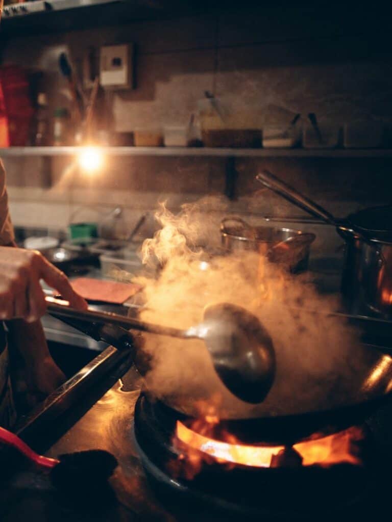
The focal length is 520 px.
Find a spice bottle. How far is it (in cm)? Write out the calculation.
Position in the image: (41, 122)
Endpoints: (39, 146), (42, 92)
Size in the image = √((42 − 39)² + (146 − 92)²) = 54 px
True size ≈ 17.1 cm
Depth = focal length × true size / size in the image = 520 × 17.1 / 54 = 164.7 cm
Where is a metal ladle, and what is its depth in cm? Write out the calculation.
Position in the image: (221, 342)
Endpoints: (47, 296), (274, 362)
Size in the image = √((274 − 47)² + (362 − 296)²) = 236 px
True size ≈ 33.0 cm
Depth = focal length × true size / size in the image = 520 × 33.0 / 236 = 72.7 cm
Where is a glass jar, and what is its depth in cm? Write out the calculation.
Position in the image: (62, 127)
Endpoints: (60, 146), (62, 107)
Size in the image = √((62 − 60)² + (146 − 107)²) = 39 px
True size ≈ 11.7 cm
Depth = focal length × true size / size in the image = 520 × 11.7 / 39 = 156.0 cm
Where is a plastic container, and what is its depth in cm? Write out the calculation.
Position in the image: (228, 125)
Endpoints: (198, 112), (261, 138)
Size in the image = √((261 − 198)² + (138 − 112)²) = 68 px
True size ≈ 16.8 cm
Depth = focal length × true size / size in the image = 520 × 16.8 / 68 = 128.5 cm
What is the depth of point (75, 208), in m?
1.691
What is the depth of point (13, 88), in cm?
156.4
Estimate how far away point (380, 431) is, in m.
0.790
